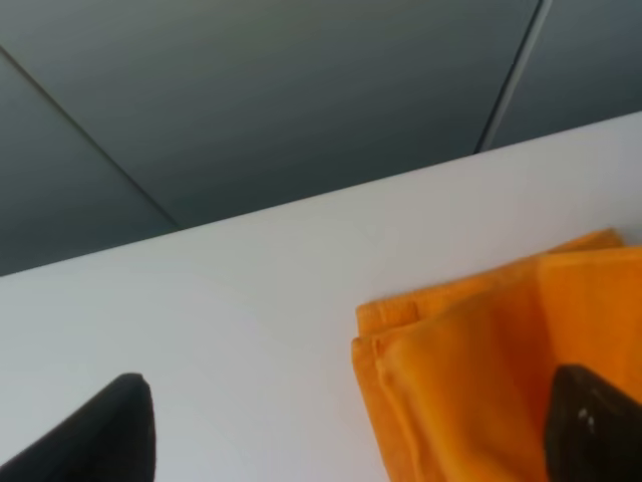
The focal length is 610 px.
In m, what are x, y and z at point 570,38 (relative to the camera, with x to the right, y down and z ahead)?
(0.229, -0.183, 0.563)

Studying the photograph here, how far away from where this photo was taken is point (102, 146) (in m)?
0.536

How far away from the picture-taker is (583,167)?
39.8 centimetres

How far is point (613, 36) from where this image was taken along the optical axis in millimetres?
579

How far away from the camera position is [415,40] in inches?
19.98

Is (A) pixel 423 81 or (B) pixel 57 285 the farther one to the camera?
(A) pixel 423 81

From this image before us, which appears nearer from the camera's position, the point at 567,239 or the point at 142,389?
the point at 142,389

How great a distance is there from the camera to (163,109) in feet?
1.664

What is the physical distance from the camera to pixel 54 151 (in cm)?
52.3

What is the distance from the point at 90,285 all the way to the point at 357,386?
0.600ft

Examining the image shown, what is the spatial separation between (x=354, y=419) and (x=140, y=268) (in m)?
0.166

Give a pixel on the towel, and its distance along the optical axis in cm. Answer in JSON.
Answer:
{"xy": [502, 351], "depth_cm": 32.4}

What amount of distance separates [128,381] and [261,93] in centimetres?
44.3

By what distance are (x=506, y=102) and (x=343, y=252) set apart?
0.353 m

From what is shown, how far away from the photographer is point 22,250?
2.238ft

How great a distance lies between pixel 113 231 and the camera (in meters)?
0.698

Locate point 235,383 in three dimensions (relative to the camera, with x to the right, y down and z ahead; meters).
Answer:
(-0.052, 0.088, 0.374)

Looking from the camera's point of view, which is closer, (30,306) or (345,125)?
(30,306)
